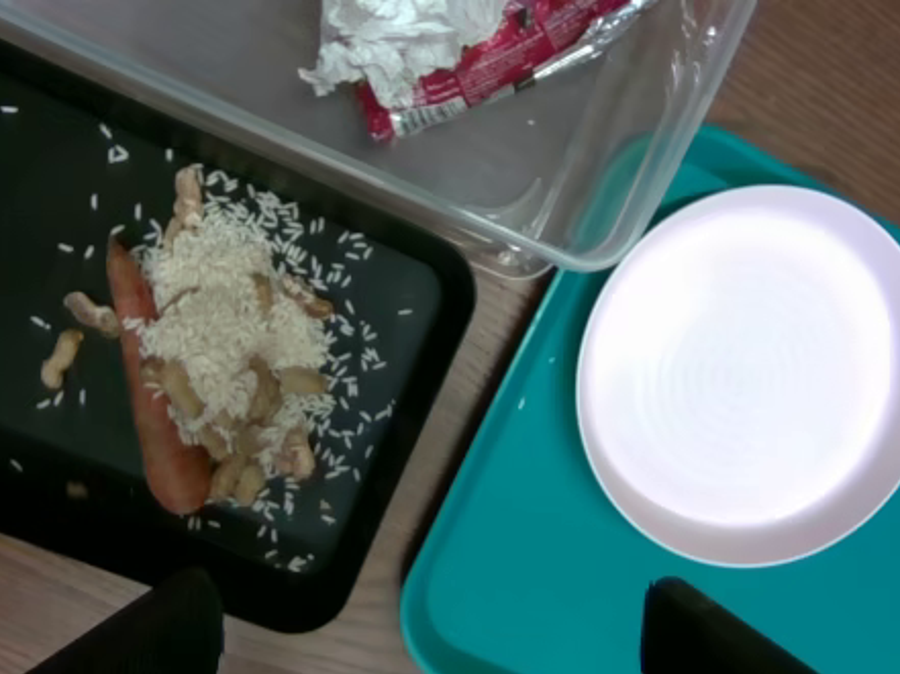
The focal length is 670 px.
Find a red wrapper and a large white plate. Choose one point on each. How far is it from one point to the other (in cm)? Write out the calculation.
Red wrapper: pixel (454, 88), depth ≈ 28.4 cm
Large white plate: pixel (762, 356), depth ≈ 33.6 cm
Difference in the image plane ≈ 19.5 cm
Depth difference = 33.6 - 28.4 = 5.2 cm
Straight-line distance = √(difference in the image plane² + depth difference²) = √(19.5² + 5.2²) = 20.2 cm
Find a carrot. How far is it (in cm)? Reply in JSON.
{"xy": [176, 462], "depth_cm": 29.2}
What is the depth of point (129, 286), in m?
0.29
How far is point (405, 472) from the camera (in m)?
0.33
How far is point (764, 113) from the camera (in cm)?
32.6
